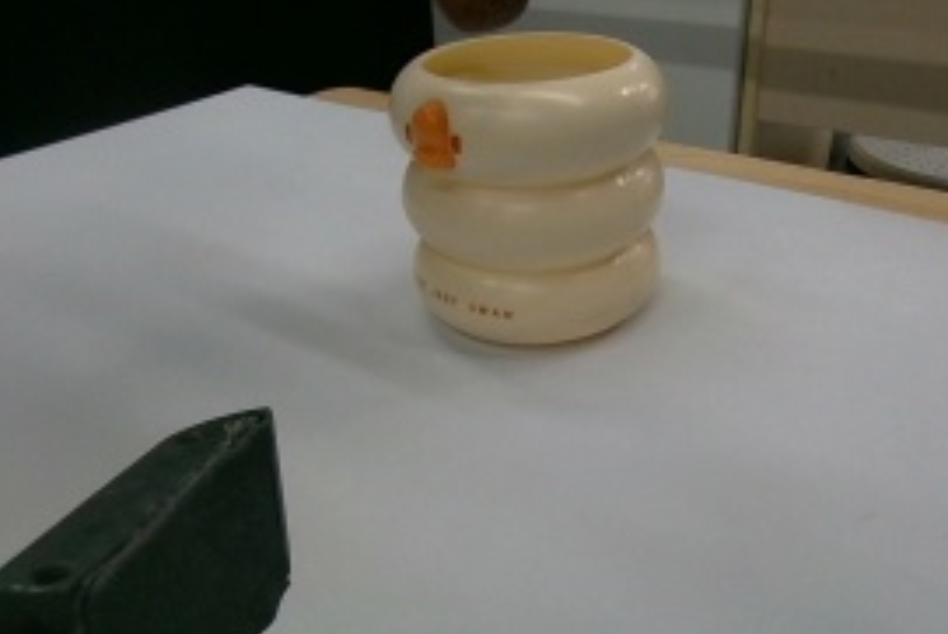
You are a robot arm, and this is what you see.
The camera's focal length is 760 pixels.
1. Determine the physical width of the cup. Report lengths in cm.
~9.7 centimetres
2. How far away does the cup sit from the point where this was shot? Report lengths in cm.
~24.5 centimetres
